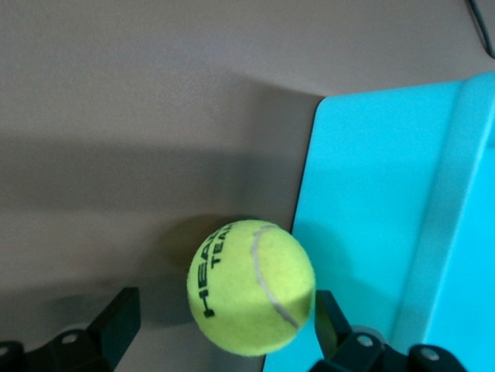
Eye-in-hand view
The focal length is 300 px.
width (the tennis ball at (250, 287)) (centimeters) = 6
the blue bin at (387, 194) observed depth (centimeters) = 15
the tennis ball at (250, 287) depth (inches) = 5
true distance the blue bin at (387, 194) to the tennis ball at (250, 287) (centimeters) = 8
